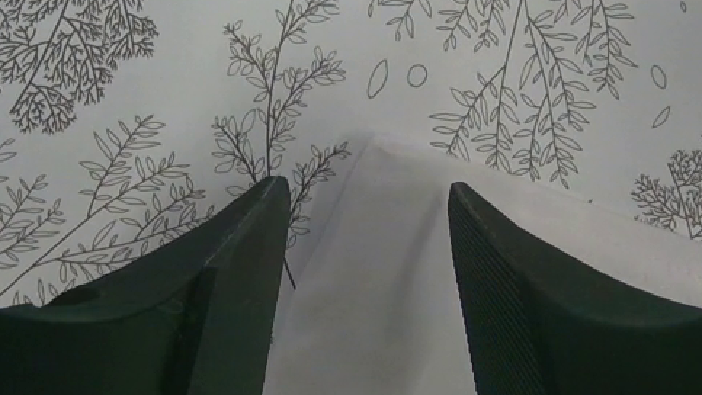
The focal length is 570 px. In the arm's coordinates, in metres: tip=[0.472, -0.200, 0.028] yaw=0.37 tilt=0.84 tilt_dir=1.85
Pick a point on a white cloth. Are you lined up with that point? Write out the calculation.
White cloth: at (369, 387)
Where the gripper would land if it went straight down: (360, 184)
Gap right in the picture ≈ 0.002 m
Gap up in the picture ≈ -0.060 m
Picture right, in the arm's axes = (cos(yaw), sin(yaw)) = (cos(0.37), sin(0.37)) = (0.932, 0.362)
Picture up, in the arm's axes = (-sin(yaw), cos(yaw)) = (-0.362, 0.932)
Move = gap right × picture right + gap up × picture up = 0.002 × (0.932, 0.362) + (-0.060) × (-0.362, 0.932) = (0.024, -0.055) m
Target = tip + move = (0.472, -0.200) + (0.024, -0.055) = (0.496, -0.255) m
Length of the move = √(0.024² + (-0.055)²) = 0.060 m
Lined up (within 0.02 m)? 0.060 ≥ 0.02, so no
